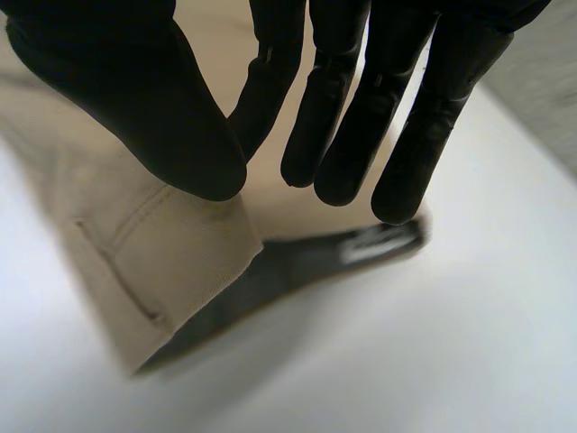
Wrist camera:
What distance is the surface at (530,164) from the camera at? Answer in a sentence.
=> It's 52.9 centimetres away.
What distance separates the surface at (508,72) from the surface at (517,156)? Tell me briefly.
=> Straight line: 16.5 centimetres.
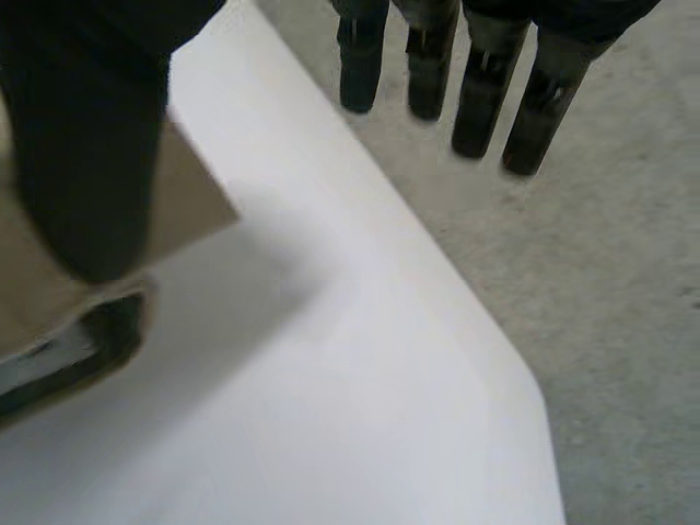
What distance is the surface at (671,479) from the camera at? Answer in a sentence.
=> It's 58.1 centimetres away.
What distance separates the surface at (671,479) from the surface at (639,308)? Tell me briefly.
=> Straight line: 25.9 centimetres.
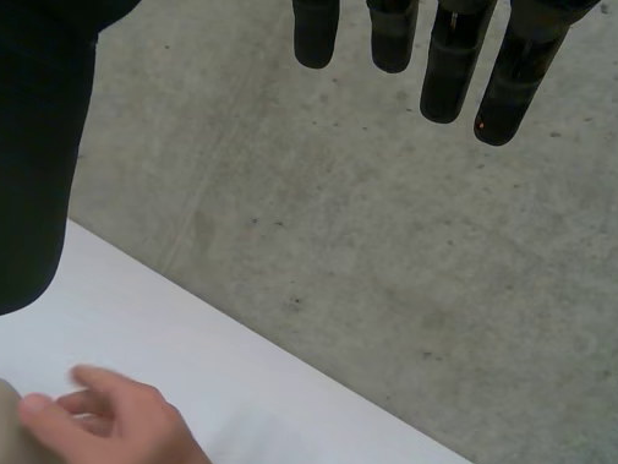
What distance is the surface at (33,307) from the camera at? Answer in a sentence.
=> It's 54.8 centimetres away.
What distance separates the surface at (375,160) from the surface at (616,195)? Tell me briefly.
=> Straight line: 30.3 centimetres.
